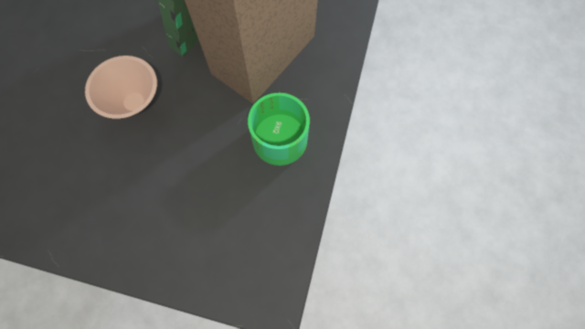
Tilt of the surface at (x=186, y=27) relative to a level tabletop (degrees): 76
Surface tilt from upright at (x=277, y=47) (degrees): 0
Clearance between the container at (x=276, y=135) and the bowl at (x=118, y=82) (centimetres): 11.8
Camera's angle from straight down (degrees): 18
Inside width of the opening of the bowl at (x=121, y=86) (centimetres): 7.5
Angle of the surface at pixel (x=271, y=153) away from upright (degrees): 0
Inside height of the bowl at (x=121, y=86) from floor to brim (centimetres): 3.9
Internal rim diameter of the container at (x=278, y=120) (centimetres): 6.2
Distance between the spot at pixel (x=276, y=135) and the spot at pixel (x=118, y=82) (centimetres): 21.0
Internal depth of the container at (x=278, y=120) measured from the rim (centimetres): 4.9
